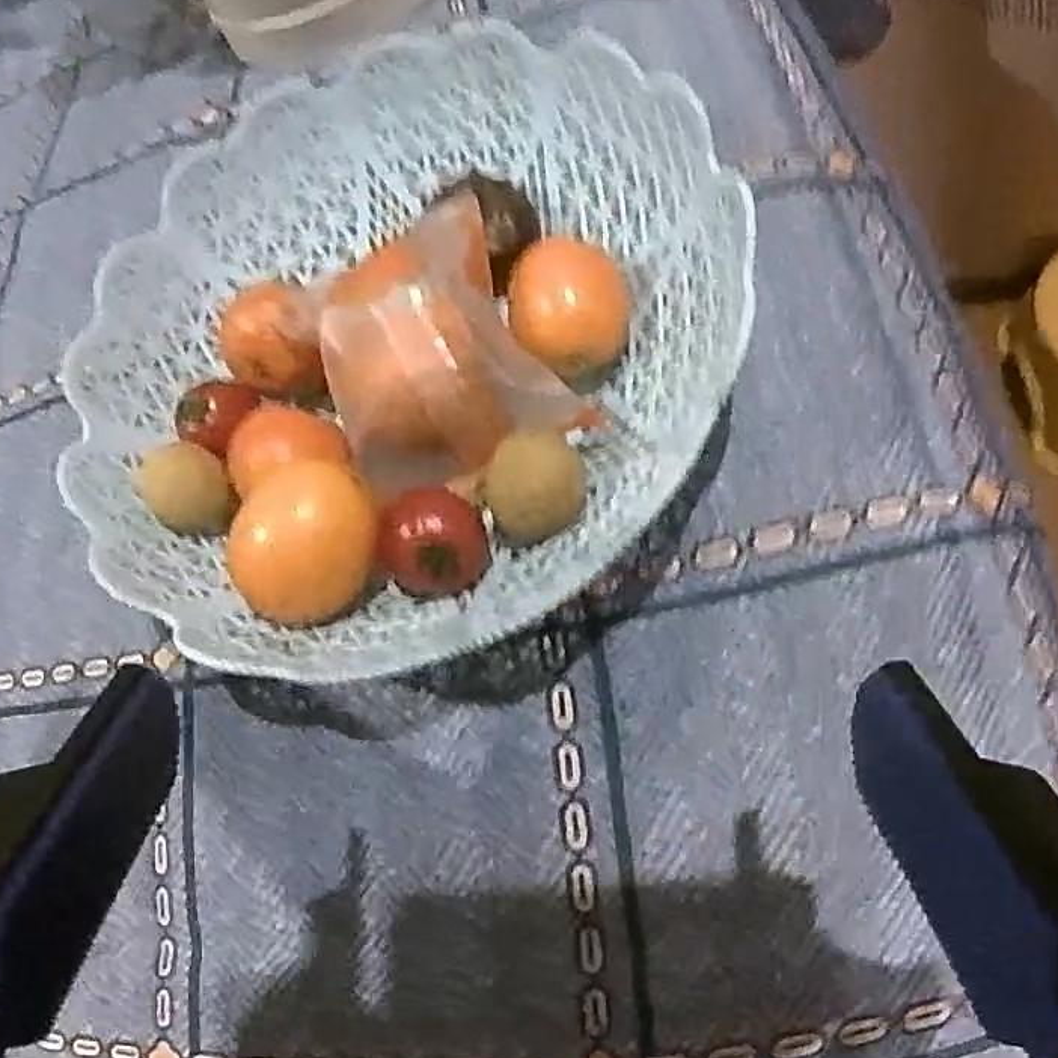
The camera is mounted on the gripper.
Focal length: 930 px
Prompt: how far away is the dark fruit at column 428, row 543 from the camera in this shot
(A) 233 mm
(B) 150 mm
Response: (A)

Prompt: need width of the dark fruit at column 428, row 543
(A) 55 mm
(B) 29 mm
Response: (B)

